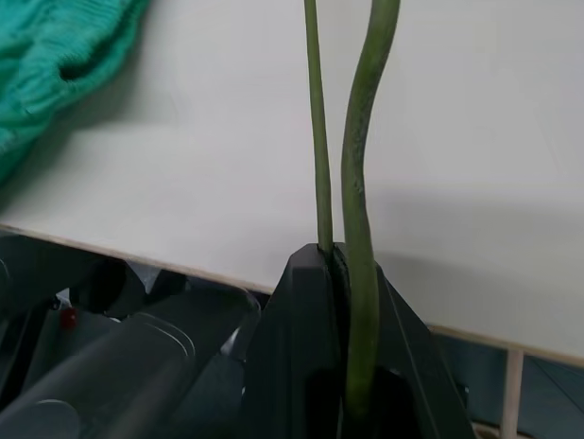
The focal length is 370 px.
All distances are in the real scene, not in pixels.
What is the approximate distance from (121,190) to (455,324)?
0.14 m

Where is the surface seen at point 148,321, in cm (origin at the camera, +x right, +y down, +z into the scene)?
(-13.8, 9.8, 35.6)

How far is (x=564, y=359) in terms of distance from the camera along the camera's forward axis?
12.7 centimetres

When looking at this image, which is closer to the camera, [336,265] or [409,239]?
[336,265]

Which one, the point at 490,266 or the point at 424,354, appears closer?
the point at 424,354

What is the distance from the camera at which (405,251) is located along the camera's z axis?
0.451 feet

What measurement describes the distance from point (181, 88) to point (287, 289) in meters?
0.12

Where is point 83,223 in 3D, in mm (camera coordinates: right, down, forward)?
(-89, 2, 157)

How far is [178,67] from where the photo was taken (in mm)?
161

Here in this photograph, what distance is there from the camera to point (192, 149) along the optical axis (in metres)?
0.16

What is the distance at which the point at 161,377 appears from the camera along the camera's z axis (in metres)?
0.31

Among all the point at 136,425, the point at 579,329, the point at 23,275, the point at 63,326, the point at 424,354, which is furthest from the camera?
the point at 63,326

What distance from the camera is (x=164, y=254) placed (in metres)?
0.15

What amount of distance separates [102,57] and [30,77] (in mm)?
28

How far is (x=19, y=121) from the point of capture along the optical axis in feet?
0.47

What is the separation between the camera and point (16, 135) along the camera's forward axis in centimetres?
14.4

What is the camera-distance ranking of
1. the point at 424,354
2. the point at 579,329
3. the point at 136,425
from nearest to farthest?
the point at 424,354, the point at 579,329, the point at 136,425

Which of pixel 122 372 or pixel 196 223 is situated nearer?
pixel 196 223

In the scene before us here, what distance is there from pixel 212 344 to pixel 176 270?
272mm

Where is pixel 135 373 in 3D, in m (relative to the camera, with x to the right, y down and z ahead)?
(-0.127, 0.125, 0.300)

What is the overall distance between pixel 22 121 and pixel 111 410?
217 millimetres

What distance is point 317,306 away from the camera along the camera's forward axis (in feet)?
0.22

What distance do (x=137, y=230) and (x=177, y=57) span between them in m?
0.08
